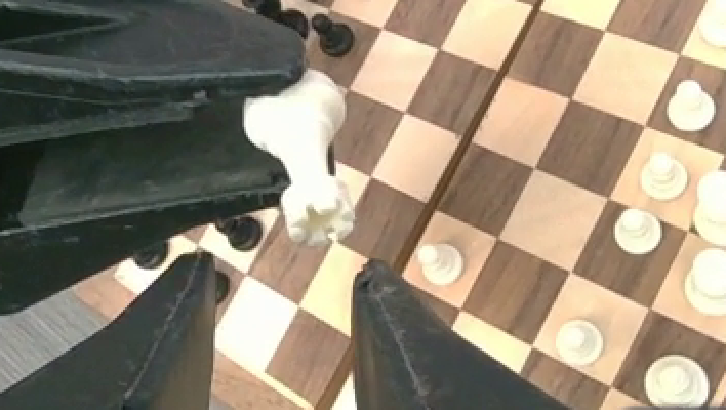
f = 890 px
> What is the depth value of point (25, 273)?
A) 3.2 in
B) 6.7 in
B) 6.7 in
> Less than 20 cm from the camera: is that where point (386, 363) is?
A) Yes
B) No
A) Yes
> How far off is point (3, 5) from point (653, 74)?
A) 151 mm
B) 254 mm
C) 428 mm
B) 254 mm
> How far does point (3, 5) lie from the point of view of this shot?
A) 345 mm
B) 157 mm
B) 157 mm
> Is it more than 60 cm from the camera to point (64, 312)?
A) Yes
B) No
B) No
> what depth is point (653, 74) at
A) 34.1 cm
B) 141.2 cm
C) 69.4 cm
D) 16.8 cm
A) 34.1 cm
